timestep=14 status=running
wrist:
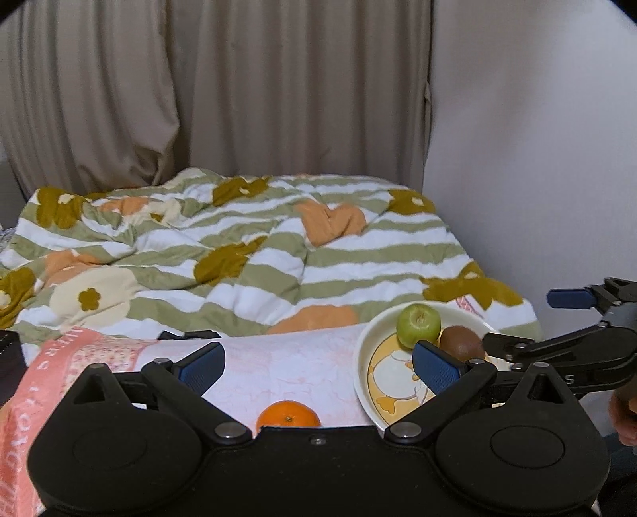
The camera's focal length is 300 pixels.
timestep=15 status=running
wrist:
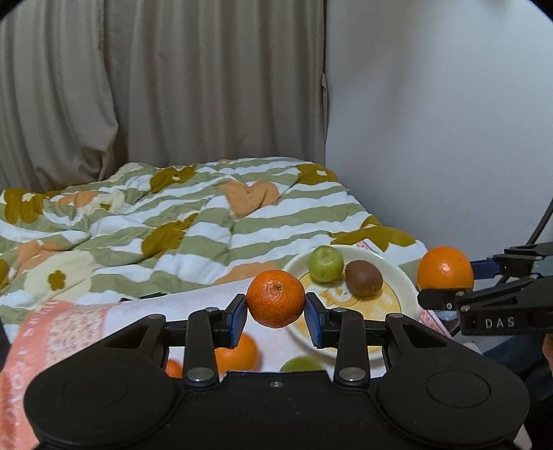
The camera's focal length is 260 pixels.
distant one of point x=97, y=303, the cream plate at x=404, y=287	point x=97, y=303
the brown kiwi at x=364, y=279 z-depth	341 mm
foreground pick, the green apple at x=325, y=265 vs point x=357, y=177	the green apple at x=325, y=265
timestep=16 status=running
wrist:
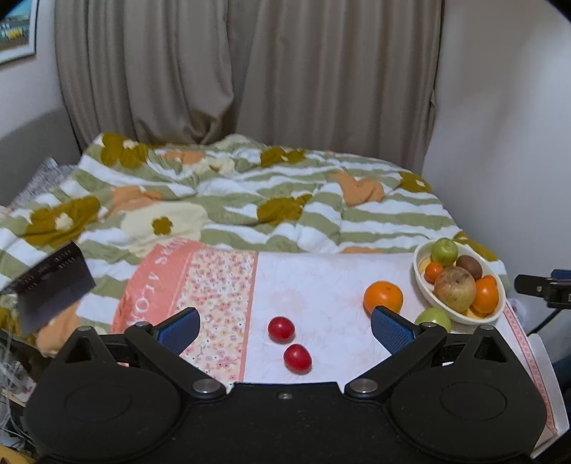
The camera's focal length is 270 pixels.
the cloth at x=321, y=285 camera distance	404 mm
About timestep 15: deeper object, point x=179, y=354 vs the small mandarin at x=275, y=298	point x=179, y=354
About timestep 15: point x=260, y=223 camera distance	845 mm
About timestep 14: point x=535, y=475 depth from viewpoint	37 mm
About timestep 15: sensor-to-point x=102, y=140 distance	949 mm
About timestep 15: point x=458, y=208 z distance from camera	653 mm
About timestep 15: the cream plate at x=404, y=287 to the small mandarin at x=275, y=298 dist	284 mm
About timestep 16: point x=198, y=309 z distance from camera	353 mm
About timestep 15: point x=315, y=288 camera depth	371 mm
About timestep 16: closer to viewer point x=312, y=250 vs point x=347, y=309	point x=347, y=309
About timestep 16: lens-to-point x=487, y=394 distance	46 mm
